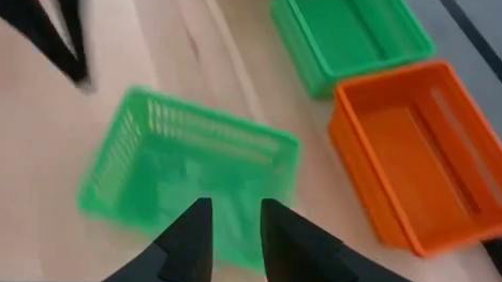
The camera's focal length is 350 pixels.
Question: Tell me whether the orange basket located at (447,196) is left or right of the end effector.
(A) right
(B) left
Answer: A

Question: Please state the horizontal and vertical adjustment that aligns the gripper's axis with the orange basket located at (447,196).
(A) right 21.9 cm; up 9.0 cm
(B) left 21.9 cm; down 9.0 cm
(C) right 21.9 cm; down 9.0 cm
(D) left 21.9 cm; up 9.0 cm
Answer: C

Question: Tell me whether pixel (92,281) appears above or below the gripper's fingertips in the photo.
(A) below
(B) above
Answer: A

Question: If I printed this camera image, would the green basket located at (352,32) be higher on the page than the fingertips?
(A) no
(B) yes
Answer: B

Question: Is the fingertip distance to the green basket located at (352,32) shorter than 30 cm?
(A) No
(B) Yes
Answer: A

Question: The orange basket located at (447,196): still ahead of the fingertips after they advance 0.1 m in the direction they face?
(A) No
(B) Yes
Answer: B

